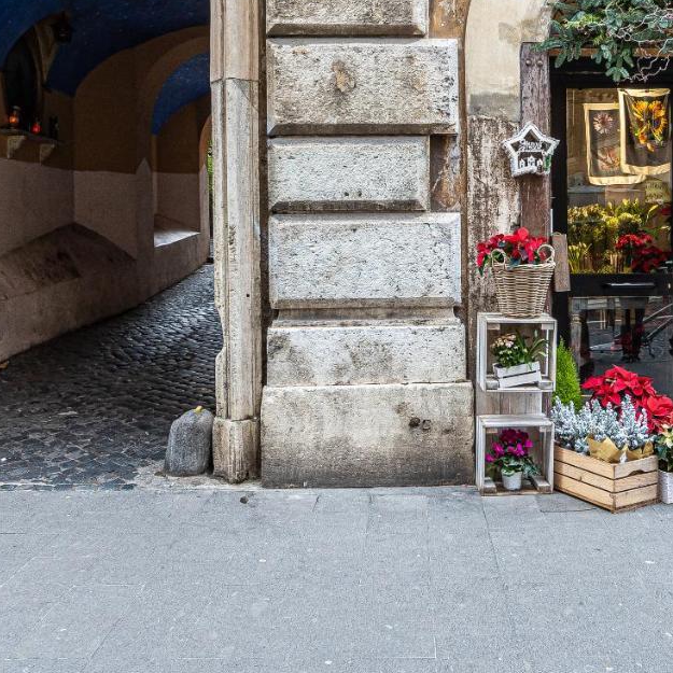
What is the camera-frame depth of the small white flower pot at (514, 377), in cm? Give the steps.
Opposite edges: (495, 378), (541, 372)
Real size across the line of sight ≈ 27.7 cm
Apparent size = √((541 - 495)² + (378 - 372)²) = 46 px
Focal length ≈ 730 px
Depth = focal length × real size / apparent size = 730 × 27.7 / 46 = 439.6 cm
